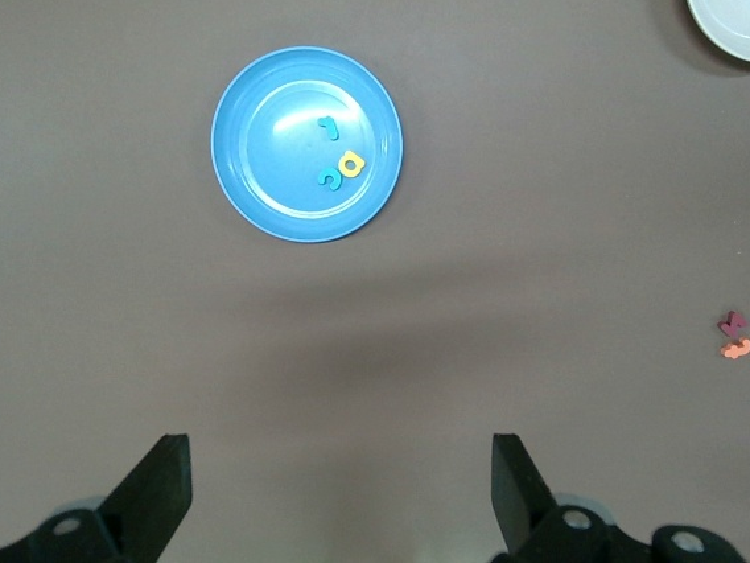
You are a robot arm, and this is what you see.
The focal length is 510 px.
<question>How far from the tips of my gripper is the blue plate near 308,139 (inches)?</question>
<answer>16.6in</answer>
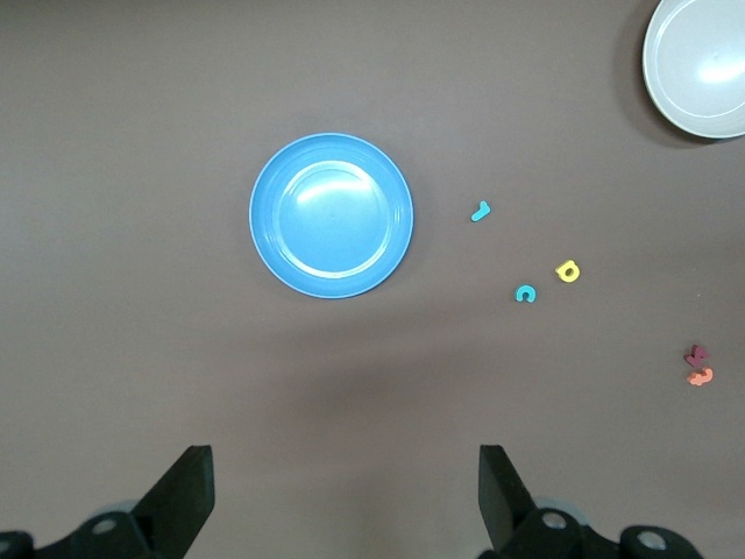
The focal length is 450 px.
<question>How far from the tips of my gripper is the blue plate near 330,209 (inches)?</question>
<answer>16.8in</answer>
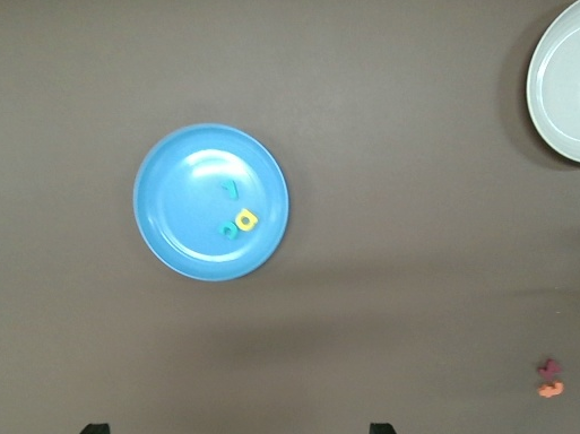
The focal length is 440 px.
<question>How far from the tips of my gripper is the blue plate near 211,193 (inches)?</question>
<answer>17.4in</answer>
